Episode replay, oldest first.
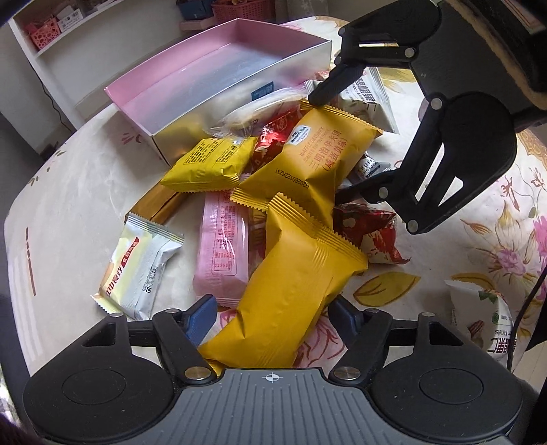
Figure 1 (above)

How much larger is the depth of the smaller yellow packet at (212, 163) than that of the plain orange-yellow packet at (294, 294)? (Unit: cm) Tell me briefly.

Just about 5.5 cm.

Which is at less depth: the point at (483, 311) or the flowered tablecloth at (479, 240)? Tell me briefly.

Closer: the point at (483, 311)

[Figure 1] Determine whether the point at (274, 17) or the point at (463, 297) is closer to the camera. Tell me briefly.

The point at (463, 297) is nearer the lens.

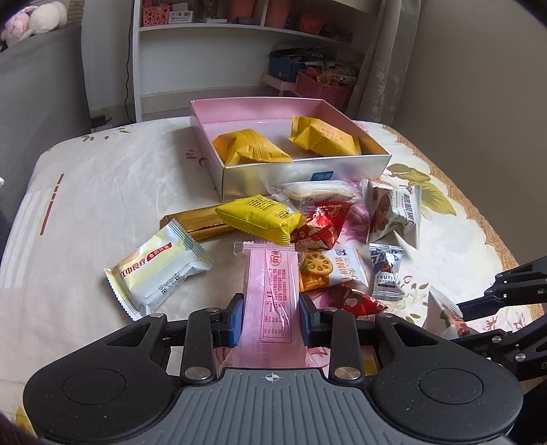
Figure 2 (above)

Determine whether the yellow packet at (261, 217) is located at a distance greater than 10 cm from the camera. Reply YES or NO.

YES

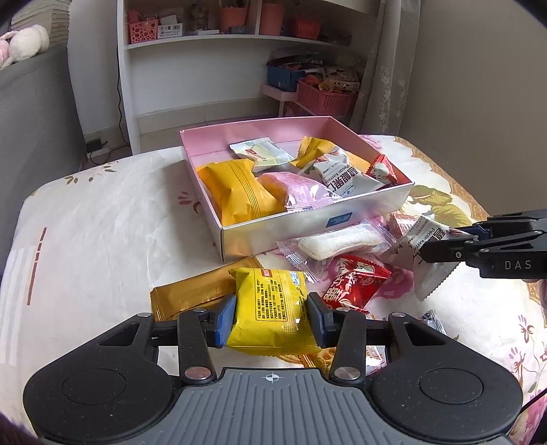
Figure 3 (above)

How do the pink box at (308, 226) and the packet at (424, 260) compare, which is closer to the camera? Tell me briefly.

Closer: the packet

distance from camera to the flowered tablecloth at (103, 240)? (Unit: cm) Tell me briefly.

23.2 cm, roughly.

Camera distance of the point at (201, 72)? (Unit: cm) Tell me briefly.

About 94.4 cm from the camera.

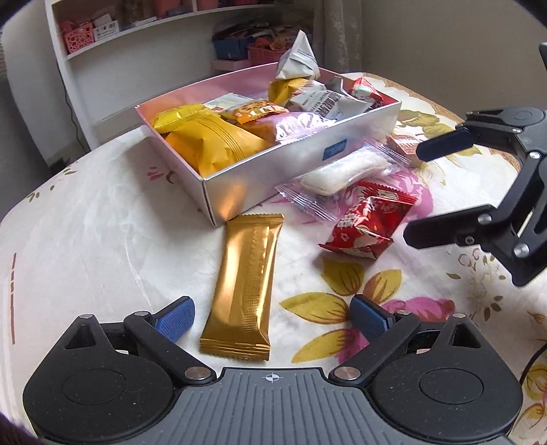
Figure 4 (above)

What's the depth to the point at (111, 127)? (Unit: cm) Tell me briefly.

Approximately 88.6 cm.

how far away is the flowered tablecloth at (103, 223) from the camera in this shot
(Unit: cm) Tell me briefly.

I'd estimate 19.6 cm.

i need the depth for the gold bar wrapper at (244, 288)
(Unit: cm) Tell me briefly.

Looks like 15.5 cm.

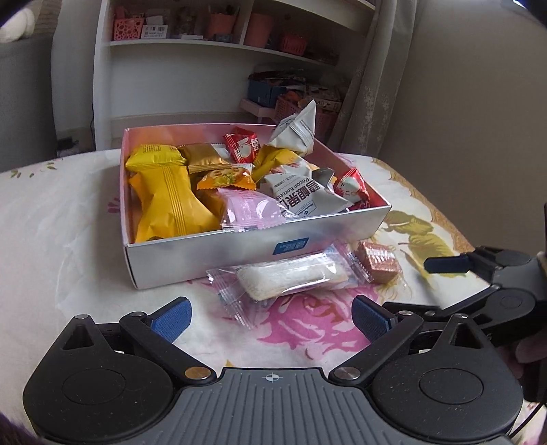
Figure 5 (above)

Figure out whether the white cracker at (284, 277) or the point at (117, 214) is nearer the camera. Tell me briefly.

The closer one is the white cracker at (284, 277).

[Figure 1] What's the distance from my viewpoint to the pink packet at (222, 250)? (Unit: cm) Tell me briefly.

Estimated at 17.2 cm.

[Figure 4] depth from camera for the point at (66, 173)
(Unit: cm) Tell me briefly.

The camera is 24.5 cm from the point at (66, 173).

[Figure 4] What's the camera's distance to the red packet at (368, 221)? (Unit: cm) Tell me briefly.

Maybe 16.0 cm.

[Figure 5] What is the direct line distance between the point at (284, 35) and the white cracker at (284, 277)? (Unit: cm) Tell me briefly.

Around 106.5 cm.

